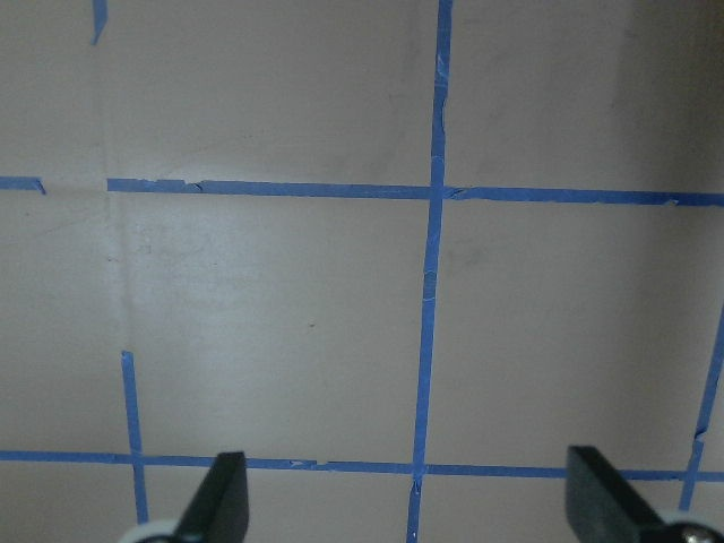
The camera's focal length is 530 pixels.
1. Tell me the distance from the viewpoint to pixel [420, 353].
0.429 m
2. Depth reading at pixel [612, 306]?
0.416 m
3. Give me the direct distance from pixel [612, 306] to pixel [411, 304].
0.159 m
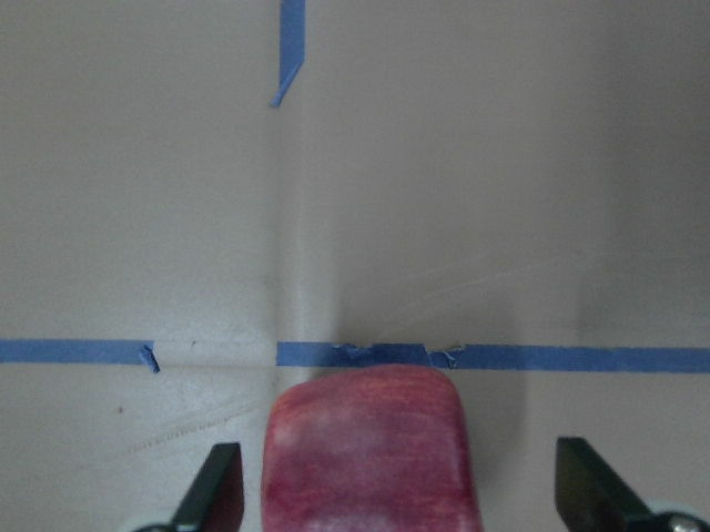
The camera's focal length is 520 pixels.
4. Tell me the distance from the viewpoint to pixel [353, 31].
0.204 m
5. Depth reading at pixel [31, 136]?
0.212 m
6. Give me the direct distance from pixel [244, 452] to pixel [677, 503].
0.173 m
